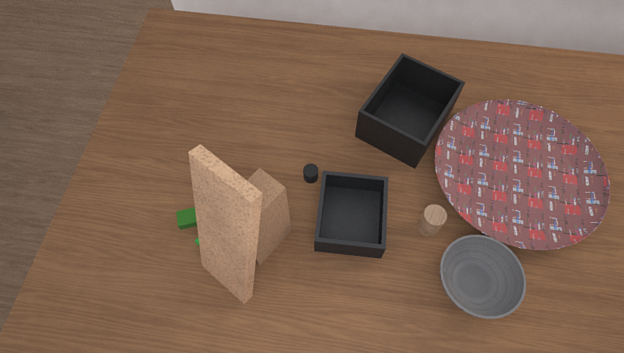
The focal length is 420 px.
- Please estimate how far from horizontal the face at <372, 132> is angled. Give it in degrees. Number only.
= 90
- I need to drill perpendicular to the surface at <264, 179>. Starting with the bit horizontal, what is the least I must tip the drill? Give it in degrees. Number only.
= 90
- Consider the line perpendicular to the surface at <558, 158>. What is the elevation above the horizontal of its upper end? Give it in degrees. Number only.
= 90
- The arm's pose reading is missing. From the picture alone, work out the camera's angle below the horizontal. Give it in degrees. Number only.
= 63
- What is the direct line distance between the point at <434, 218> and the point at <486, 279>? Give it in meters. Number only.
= 0.114
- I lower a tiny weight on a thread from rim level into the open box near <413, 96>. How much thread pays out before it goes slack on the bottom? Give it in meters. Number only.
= 0.066
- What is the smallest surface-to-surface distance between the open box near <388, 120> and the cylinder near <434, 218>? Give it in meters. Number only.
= 0.083
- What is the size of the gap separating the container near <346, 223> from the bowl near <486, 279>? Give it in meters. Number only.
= 0.076
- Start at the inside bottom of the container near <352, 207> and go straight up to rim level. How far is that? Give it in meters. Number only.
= 0.040
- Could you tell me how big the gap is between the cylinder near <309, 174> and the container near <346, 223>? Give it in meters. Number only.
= 0.010
